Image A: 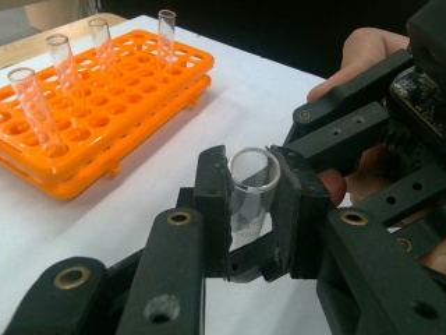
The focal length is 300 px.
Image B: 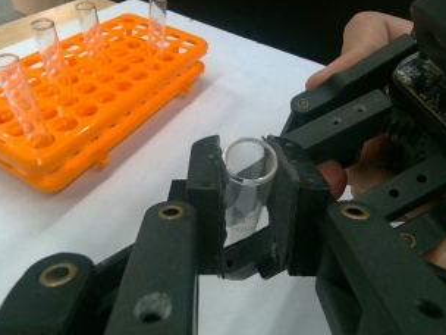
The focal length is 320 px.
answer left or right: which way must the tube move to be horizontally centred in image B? right
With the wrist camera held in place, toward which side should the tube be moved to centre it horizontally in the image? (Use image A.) right
